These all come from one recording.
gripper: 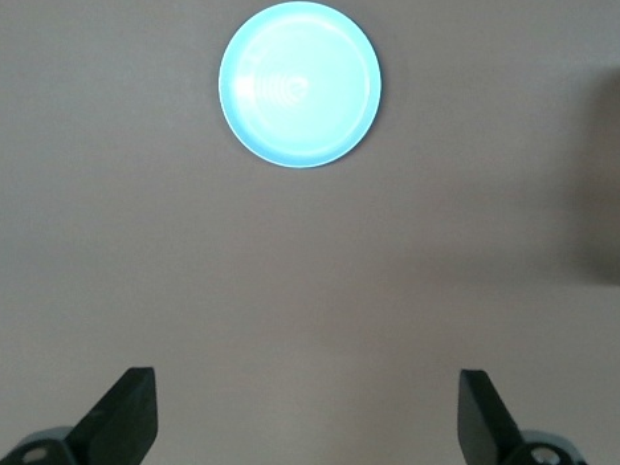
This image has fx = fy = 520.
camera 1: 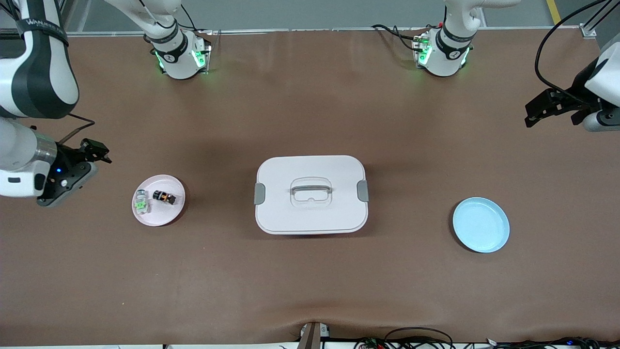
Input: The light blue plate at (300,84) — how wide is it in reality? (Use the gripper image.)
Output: 7.2 inches, roughly.
